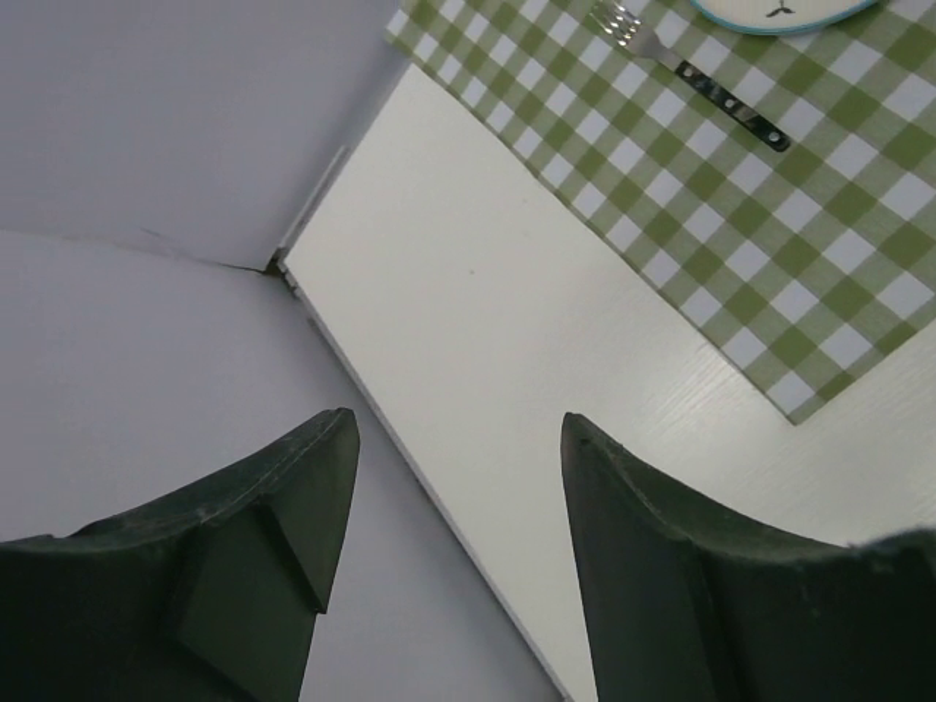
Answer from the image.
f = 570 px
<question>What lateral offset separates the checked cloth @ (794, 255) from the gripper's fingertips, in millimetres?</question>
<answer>247 mm to the right.</answer>
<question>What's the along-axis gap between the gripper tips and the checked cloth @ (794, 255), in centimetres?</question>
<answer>About 25.7 cm.</answer>
